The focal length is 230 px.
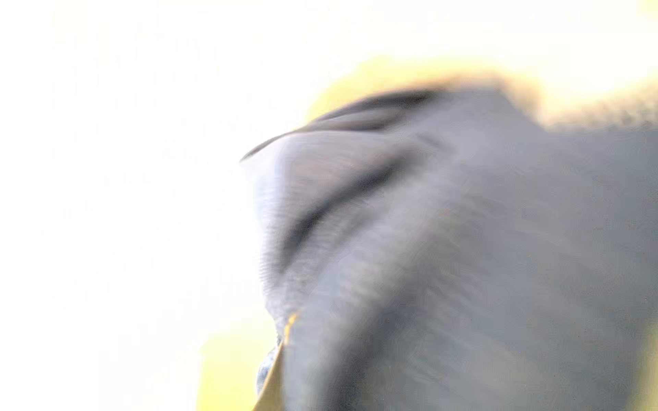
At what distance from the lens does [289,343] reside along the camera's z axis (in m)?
0.075

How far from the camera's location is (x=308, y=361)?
67 millimetres

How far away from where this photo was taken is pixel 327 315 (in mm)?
72

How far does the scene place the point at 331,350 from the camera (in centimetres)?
6.7

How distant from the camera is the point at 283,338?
0.079 metres

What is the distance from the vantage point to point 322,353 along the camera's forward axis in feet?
0.219
